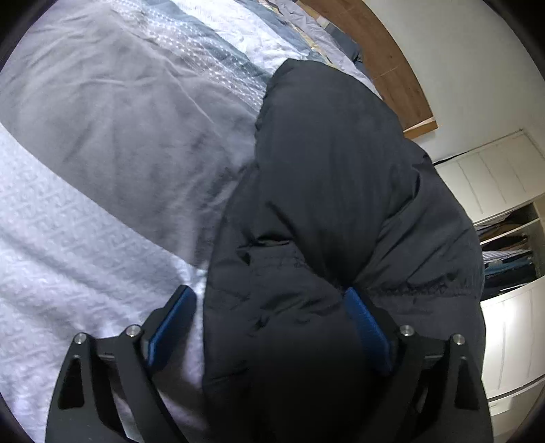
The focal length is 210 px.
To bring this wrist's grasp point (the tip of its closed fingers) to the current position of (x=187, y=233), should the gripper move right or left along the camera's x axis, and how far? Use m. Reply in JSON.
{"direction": "left", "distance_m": 0.039}

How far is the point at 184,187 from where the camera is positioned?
0.326 feet

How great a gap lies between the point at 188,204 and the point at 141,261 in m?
0.037

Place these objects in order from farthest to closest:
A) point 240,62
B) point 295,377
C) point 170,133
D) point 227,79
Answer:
point 240,62, point 227,79, point 170,133, point 295,377

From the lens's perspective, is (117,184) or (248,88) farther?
(248,88)

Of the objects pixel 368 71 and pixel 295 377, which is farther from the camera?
pixel 368 71

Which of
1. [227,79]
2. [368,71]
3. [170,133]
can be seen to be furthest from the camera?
[368,71]

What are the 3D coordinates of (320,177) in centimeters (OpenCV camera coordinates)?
(2.8, -2.9, 11.2)

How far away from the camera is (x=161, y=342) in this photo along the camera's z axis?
64 mm

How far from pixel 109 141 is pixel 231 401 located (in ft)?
0.439

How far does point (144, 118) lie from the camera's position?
8.7 cm

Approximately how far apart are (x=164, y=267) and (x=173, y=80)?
0.123m

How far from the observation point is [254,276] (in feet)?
0.327

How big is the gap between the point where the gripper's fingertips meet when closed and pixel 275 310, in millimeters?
38

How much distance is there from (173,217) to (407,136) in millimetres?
1975

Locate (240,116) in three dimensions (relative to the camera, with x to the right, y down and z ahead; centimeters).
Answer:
(-2.3, -8.9, 14.7)

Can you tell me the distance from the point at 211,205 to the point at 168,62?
119 millimetres

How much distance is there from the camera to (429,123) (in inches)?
47.92

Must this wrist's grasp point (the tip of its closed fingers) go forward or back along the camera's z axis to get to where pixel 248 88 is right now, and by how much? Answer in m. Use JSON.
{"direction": "forward", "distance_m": 0.037}

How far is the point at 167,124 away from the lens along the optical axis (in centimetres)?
9.8

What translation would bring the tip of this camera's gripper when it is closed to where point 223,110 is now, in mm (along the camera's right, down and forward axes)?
(-34, -122, 4)

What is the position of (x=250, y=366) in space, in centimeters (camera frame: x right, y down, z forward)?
(-0.9, 6.1, 7.8)

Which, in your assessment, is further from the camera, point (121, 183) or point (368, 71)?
point (368, 71)

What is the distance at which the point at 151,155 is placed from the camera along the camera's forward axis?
0.289ft

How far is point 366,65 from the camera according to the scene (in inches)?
40.10

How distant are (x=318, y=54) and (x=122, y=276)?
2.826ft

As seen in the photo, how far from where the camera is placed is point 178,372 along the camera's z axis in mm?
77
